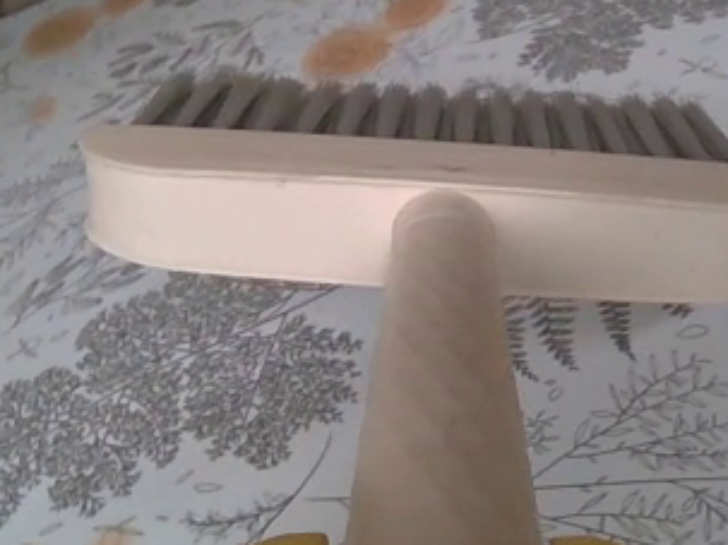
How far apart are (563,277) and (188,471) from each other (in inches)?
6.44

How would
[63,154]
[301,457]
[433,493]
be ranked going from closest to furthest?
[433,493], [301,457], [63,154]

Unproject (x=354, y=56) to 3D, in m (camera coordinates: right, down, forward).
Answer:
(-0.004, -0.098, 0.423)

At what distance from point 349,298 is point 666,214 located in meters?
0.165

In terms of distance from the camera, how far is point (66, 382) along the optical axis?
34.6cm

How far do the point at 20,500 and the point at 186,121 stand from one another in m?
0.164

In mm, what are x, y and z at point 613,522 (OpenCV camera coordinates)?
(68, 68, 255)

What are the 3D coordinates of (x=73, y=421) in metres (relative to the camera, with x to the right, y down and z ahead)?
(-0.100, 0.051, 0.334)

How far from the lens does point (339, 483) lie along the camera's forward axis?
28.8 centimetres

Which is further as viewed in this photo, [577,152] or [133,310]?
[133,310]

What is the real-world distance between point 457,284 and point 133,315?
0.238 m

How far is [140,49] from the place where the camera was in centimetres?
47.6

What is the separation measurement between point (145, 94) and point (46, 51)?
3.52 inches

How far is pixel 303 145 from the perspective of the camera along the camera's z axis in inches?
7.68

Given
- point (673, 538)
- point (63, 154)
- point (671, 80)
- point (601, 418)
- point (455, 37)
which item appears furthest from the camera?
point (63, 154)

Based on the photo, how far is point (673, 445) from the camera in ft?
0.865

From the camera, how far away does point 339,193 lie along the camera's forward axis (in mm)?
184

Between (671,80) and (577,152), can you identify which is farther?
(671,80)

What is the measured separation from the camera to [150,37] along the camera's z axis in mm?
483

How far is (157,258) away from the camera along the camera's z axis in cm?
19.7

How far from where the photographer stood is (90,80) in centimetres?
47.1

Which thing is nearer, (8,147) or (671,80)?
(671,80)

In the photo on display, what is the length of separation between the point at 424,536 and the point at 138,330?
27.6 centimetres
